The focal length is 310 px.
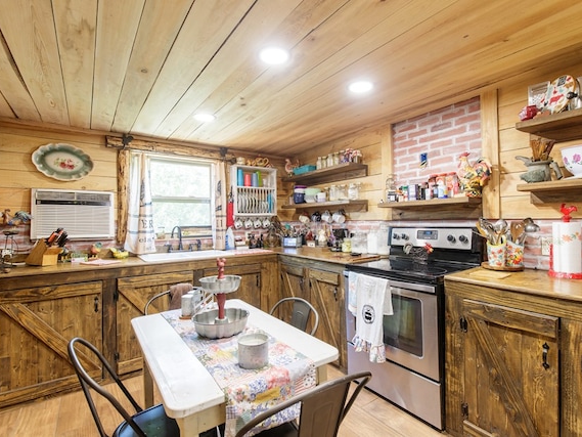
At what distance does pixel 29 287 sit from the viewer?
2.33 meters

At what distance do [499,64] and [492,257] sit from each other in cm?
119

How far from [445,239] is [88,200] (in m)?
3.29

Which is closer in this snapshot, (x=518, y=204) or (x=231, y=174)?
(x=518, y=204)

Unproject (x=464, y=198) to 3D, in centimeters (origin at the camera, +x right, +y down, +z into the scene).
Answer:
(127, -15, 223)

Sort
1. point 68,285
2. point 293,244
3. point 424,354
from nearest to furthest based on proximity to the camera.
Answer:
point 424,354, point 68,285, point 293,244

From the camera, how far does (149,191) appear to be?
3313 millimetres

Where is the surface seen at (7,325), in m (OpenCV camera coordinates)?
(-2.06, 0.78, 2.27)

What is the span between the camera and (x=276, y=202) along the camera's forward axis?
4164mm

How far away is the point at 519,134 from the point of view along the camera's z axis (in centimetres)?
207

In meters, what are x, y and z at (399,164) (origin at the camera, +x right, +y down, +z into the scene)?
(1.02, -0.51, 2.89)

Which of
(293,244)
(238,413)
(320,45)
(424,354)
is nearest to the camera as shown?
(238,413)

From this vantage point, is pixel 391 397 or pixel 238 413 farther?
pixel 391 397

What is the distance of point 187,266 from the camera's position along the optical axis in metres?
2.94

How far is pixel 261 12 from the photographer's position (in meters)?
1.35

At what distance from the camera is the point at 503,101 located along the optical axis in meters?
2.14

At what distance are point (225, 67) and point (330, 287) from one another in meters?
1.89

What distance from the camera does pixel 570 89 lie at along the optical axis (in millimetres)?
1681

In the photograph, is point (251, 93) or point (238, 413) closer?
point (238, 413)

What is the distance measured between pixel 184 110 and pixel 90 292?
167 cm

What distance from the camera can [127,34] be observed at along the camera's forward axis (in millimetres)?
1491

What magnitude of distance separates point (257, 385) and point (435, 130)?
2428mm

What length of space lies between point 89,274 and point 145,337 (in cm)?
145
